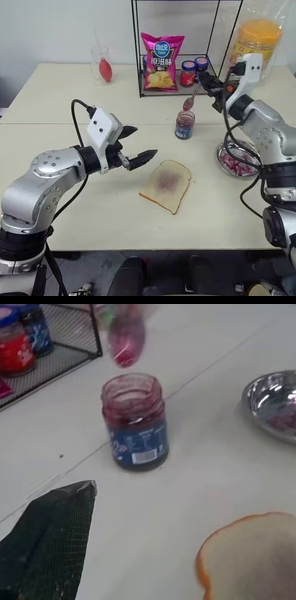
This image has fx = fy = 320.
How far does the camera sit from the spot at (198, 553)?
0.240 meters

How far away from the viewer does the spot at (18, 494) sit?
0.327 meters

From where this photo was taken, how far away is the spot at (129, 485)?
0.317 meters

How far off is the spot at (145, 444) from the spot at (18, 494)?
0.135 meters

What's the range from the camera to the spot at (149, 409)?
0.291 meters

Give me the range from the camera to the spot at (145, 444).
0.308 meters

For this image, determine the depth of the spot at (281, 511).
0.269 meters

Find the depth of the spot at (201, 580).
0.229 meters

